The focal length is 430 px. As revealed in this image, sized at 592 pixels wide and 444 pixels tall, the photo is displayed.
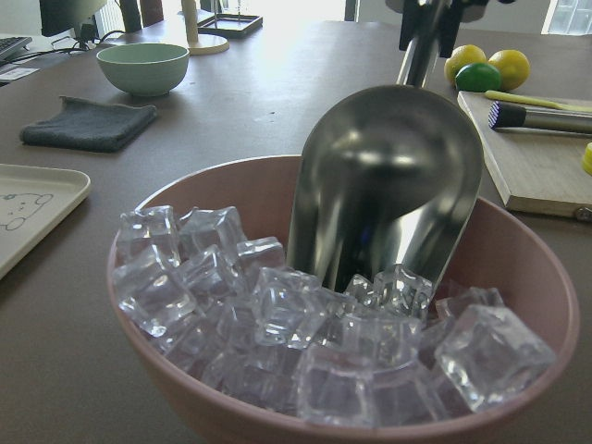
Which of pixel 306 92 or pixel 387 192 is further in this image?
pixel 306 92

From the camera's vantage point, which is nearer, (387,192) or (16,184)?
(387,192)

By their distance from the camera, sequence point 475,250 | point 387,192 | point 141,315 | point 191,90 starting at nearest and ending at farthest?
point 141,315
point 387,192
point 475,250
point 191,90

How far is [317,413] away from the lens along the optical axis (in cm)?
12.3

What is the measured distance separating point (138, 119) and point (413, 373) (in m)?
0.50

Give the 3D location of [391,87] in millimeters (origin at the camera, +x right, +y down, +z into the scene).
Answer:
(52, -75, 236)

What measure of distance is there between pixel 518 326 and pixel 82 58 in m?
0.91

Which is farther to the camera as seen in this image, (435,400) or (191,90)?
(191,90)

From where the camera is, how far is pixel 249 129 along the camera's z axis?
562 millimetres

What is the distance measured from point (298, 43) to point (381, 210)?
86.9 centimetres

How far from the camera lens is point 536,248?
0.680ft

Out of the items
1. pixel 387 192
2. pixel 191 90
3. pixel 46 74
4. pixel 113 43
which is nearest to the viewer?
pixel 387 192

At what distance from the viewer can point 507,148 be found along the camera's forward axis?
0.49 metres

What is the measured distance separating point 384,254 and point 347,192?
0.122 ft

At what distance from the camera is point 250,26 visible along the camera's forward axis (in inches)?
41.76

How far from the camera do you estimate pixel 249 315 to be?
0.528 ft

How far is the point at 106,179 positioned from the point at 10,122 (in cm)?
23.1

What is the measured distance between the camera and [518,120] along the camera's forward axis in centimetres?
52.0

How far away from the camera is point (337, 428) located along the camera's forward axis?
0.389 ft

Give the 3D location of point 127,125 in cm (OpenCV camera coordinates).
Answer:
(-20.8, -12.2, 52.8)

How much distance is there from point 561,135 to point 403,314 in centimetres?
45.6

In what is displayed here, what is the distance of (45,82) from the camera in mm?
701

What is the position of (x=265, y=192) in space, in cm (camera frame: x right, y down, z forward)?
(-2.0, -2.1, 27.9)
